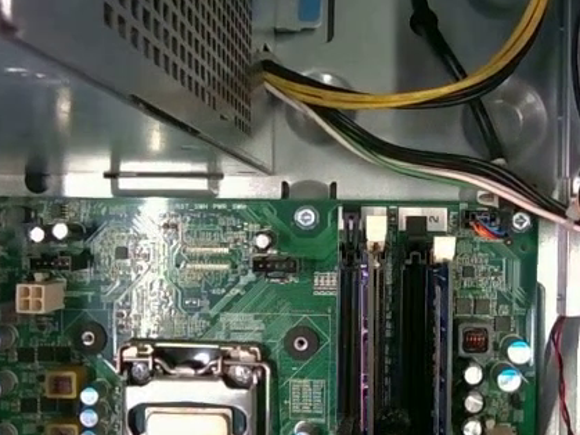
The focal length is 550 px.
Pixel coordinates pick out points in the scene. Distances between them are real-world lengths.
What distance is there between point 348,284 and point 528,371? ~2.7 inches
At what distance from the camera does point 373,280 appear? ~6.8 inches
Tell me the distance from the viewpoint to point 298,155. ~7.9 inches
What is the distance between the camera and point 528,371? ~6.9 inches
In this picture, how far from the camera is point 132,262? ~7.8 inches
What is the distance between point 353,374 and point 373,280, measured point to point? ~1.2 inches
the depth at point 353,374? ~6.7 inches
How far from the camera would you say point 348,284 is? ~6.8 inches
